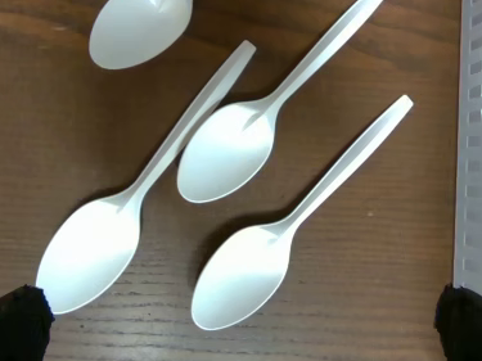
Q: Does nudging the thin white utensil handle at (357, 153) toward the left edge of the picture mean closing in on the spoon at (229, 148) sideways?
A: yes
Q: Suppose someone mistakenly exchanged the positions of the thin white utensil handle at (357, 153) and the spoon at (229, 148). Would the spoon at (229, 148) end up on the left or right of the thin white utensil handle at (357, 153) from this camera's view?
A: right
